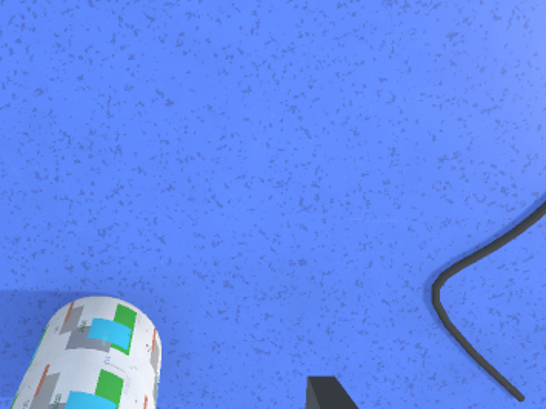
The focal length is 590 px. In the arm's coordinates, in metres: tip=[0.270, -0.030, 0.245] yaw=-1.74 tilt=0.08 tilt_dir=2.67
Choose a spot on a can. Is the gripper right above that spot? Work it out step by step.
Can: pixel (82, 408)
Going straight down, the gripper lands at: (153, 163)
Error right in the picture ≈ -0.024 m
Error up in the picture ≈ -0.083 m
Picture right, in the arm's axes = (cos(yaw), sin(yaw)) = (cos(-1.74), sin(-1.74)) = (-0.168, -0.986)
Picture up, in the arm's axes = (-sin(yaw), cos(yaw)) = (0.986, -0.168)
Move = error right × picture right + error up × picture up = -0.024 × (-0.168, -0.986) + (-0.083) × (0.986, -0.168) = (-0.078, 0.038) m
Target = tip + move = (0.270, -0.030) + (-0.078, 0.038) = (0.192, 0.008) m
Length of the move = √((-0.078)² + 0.038²) = 0.087 m
Lined up (within 0.02 m)? 0.087 ≥ 0.02, so no
